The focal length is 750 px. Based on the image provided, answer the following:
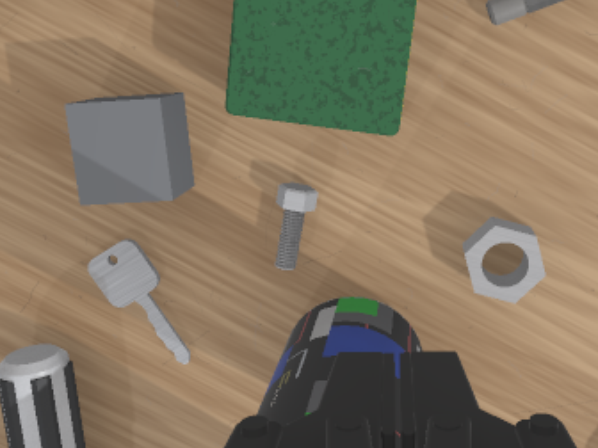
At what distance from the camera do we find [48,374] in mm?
285

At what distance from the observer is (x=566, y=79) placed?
251mm

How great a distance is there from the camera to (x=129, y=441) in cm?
31.2

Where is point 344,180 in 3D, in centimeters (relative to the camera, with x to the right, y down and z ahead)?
(1.7, -1.6, 27.2)

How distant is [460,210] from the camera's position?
0.878ft

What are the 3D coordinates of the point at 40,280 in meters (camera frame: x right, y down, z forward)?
(-0.099, 0.021, 0.300)

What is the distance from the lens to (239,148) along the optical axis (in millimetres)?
275

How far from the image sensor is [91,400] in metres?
0.310

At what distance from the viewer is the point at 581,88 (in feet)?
0.822

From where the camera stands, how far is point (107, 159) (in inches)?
10.08

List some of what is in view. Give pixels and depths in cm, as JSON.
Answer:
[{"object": "block", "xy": [130, 148], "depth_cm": 25.4}, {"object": "key", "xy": [136, 287], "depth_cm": 29.1}, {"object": "nut", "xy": [513, 280], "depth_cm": 26.3}, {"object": "bolt", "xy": [292, 221], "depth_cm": 26.9}]
